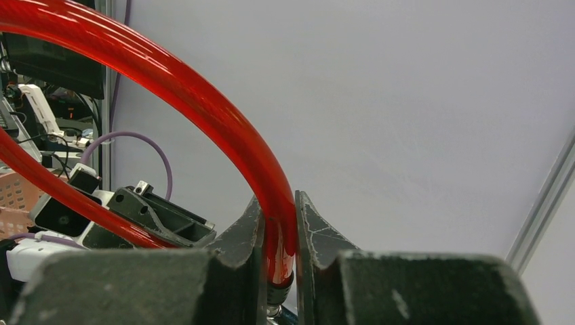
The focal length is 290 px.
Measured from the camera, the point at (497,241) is 72cm away.
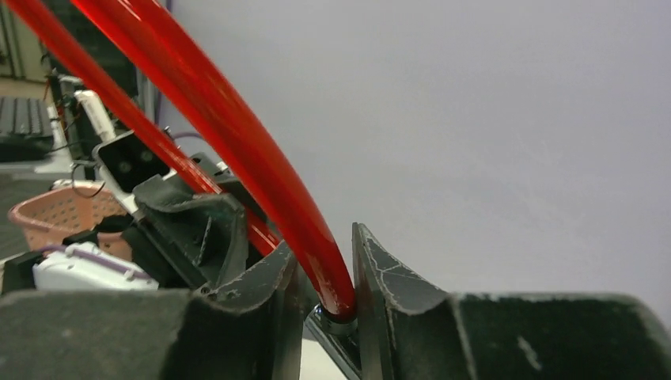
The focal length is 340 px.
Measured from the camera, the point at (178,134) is 62cm away.
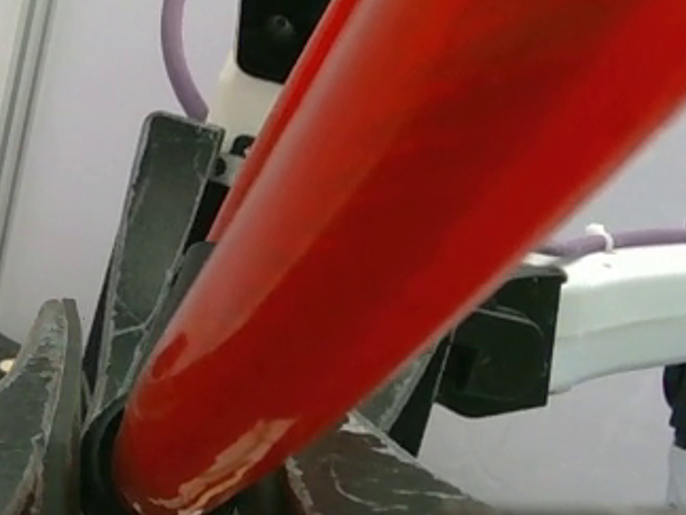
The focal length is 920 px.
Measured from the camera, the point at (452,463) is 92cm away.
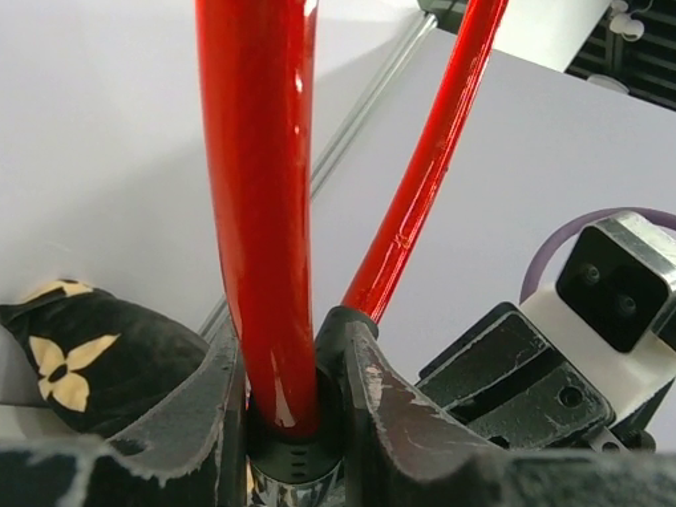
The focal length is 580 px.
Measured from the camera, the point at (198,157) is 88cm away.
